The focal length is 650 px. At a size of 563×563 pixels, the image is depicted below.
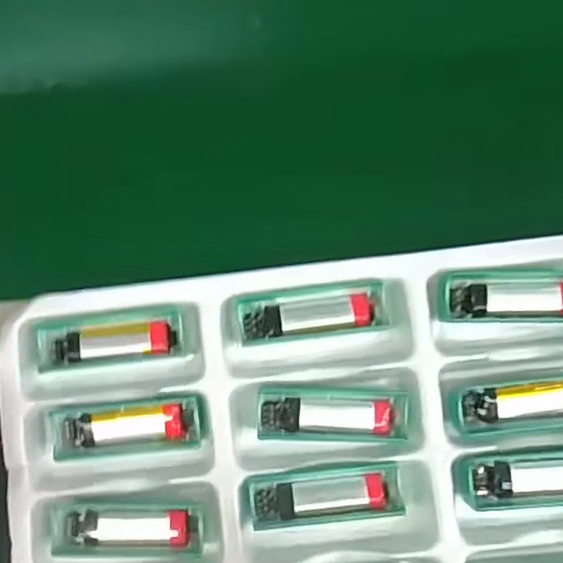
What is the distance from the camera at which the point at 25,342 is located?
34.2 cm

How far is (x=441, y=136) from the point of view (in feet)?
3.408

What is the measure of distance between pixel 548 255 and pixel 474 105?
0.694 m

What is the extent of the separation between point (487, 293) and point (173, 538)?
21.5 centimetres

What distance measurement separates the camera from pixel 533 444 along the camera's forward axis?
0.343 metres

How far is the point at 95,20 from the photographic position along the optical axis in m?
1.076

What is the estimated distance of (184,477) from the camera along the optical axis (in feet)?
1.091

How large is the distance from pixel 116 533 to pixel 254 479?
79mm

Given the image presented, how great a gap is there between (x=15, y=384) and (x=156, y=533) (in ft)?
0.364

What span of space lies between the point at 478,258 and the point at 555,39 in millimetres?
671

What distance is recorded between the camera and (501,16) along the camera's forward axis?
0.962m

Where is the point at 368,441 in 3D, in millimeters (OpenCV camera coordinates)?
(46, 87, 340)

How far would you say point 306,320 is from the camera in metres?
0.355

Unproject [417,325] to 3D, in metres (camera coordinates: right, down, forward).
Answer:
(0.072, 0.025, 0.354)

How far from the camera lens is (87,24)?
1.074 m

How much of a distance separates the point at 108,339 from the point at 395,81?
2.751 ft

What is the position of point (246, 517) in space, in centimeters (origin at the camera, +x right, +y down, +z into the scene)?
(-1.8, 12.6, 32.8)

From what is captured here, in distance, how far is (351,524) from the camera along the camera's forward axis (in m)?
0.338
